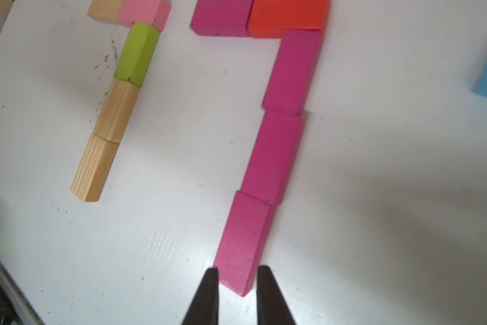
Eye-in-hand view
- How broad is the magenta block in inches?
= 1.2
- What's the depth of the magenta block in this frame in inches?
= 7.0
